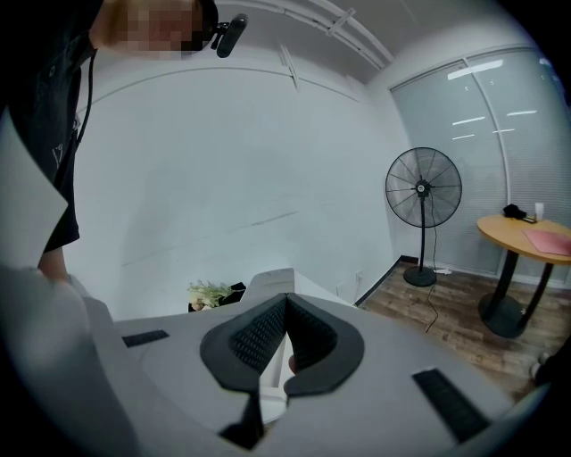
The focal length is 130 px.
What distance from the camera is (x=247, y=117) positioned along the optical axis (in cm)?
63.0

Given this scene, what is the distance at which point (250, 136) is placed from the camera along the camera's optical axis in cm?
64.9

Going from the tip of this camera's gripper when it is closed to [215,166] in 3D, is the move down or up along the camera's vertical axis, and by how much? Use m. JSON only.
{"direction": "up", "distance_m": 0.357}

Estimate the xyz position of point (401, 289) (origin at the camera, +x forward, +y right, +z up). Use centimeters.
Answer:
(119.4, 132.0, -71.3)

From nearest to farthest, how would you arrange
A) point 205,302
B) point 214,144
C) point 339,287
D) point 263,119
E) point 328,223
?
point 205,302 → point 214,144 → point 263,119 → point 328,223 → point 339,287

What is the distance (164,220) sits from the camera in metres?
0.497

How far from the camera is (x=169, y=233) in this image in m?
0.511

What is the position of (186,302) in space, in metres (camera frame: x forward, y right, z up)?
(0.541, -0.512, -0.379)

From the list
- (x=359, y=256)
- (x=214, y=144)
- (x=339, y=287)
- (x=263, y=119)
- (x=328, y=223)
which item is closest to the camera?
(x=214, y=144)

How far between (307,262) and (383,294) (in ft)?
3.780

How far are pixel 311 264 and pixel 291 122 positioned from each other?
95.3 centimetres

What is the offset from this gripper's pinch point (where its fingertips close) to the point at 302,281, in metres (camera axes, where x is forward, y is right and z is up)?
(0.525, 0.087, -0.211)

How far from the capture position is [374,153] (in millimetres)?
1189

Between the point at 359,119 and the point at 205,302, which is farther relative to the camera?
the point at 359,119

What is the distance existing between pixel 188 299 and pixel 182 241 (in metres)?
0.299

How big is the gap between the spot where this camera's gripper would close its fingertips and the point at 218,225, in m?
0.605

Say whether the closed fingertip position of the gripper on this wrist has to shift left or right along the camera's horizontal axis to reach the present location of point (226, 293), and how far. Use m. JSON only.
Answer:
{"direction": "left", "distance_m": 0.277}

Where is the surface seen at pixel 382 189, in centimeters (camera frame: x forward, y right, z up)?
(126.3, 104.7, 41.8)

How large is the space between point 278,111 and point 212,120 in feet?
1.377

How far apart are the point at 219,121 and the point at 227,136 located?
0.342ft

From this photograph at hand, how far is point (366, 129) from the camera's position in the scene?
113.1cm

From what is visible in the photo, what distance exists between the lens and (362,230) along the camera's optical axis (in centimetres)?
111.0

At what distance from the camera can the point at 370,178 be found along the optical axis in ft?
3.779

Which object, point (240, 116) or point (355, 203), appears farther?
point (355, 203)

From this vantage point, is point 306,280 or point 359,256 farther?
point 359,256

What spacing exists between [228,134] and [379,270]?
6.037ft

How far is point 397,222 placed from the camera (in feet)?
4.872
